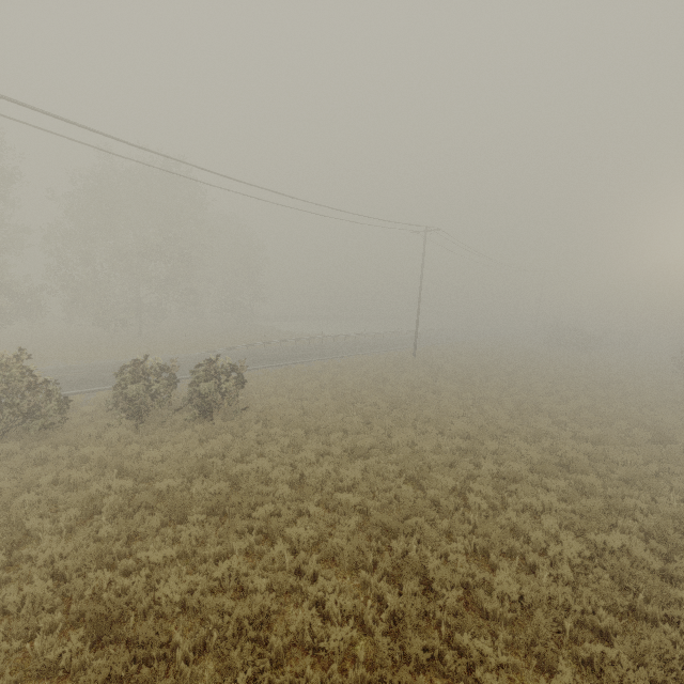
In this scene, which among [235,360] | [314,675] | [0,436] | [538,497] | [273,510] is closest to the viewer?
[314,675]

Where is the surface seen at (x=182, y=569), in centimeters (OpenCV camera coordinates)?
(-337, 479, 721)

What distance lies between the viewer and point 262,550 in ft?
25.2

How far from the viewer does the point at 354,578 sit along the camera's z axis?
719cm

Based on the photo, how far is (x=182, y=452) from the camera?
1141 centimetres

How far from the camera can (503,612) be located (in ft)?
20.7

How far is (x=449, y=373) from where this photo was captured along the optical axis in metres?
26.3

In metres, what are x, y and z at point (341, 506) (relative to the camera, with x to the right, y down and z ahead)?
(-0.02, 4.63, 9.66)

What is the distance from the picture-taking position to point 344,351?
34469 mm

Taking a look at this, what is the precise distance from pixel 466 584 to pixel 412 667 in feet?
8.51

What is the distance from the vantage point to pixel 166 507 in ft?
28.9

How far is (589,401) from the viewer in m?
19.9

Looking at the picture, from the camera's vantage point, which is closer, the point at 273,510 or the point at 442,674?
the point at 442,674

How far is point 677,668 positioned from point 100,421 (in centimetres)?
1734

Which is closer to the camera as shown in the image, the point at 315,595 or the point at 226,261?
the point at 315,595

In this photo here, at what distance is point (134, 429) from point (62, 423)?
2.50 metres

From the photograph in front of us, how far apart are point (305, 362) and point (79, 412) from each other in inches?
634

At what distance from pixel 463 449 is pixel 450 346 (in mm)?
30078

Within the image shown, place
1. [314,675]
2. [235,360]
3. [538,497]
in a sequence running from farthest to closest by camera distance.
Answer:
[235,360] > [538,497] > [314,675]

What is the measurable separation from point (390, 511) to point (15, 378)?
498 inches

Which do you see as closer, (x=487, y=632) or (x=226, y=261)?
(x=487, y=632)

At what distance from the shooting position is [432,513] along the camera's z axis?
8.74 metres
